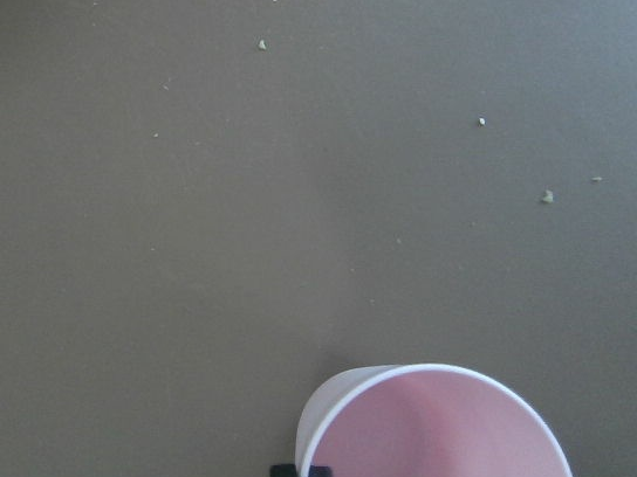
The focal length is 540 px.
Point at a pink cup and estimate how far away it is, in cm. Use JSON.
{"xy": [385, 424], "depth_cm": 22.8}
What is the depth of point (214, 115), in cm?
25.2
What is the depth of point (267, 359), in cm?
23.3
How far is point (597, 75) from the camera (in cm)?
27.5
